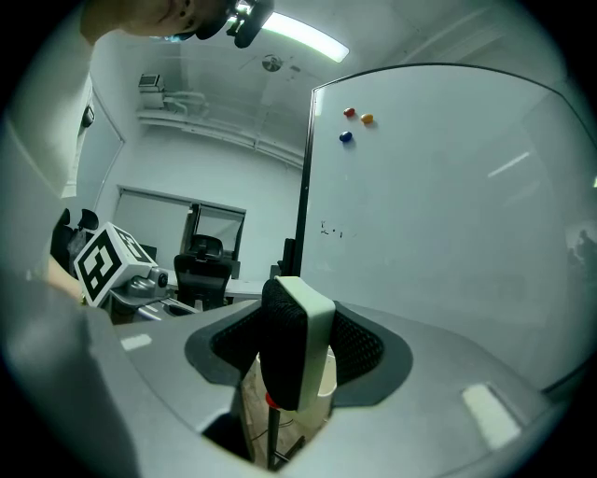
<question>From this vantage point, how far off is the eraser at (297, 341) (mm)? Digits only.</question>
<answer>75</answer>
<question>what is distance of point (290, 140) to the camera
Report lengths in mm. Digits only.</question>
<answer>2312</answer>
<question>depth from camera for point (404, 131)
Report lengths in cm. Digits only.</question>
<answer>20.6</answer>
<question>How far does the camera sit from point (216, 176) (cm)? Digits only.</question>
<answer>197.5</answer>
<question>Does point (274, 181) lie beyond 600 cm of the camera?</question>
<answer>No</answer>
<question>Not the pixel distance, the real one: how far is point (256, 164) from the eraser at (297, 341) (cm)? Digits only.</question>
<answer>261.3</answer>
